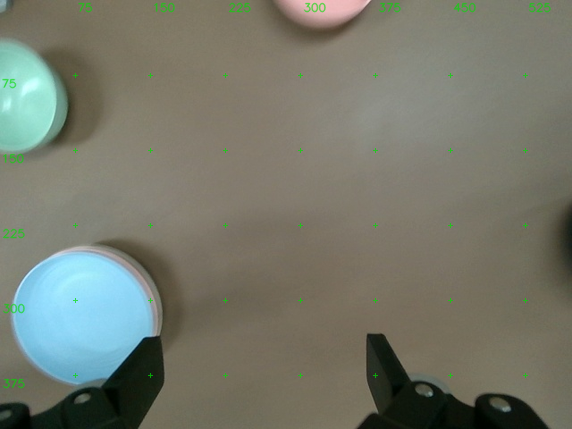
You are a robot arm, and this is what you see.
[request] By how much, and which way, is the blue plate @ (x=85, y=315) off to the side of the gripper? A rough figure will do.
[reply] Roughly 280 millimeters to the left for the blue plate @ (x=85, y=315).
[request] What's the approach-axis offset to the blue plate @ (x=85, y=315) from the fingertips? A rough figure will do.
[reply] Around 323 millimeters to go.
